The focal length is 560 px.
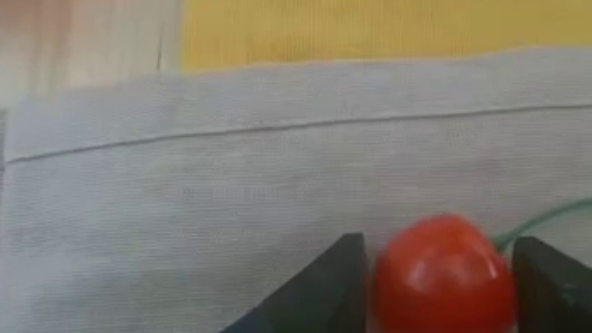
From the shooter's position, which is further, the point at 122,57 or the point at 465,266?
the point at 122,57

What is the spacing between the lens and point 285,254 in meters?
0.116

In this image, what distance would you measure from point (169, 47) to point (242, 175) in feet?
0.115

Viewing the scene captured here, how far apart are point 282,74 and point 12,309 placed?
0.071 m

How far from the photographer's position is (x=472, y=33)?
12.5cm

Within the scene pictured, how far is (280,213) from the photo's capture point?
0.118 m

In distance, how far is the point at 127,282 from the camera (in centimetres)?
11.7

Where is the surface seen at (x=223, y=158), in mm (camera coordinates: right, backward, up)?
(-14, -122, 2)

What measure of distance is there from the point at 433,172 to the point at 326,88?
30 millimetres

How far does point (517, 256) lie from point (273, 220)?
0.050 meters

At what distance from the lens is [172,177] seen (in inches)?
4.81

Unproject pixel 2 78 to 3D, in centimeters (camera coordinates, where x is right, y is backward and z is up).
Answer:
(-6.3, -13.3, 1.9)

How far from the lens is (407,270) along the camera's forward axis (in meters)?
0.098

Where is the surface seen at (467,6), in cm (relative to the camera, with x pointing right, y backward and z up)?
(4.0, -12.7, 3.8)

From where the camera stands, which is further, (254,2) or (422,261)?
(254,2)

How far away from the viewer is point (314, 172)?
0.119 metres

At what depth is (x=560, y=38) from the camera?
122 millimetres

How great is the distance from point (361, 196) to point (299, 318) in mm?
48

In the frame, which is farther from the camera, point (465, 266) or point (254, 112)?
point (254, 112)

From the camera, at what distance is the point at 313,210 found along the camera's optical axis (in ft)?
0.384
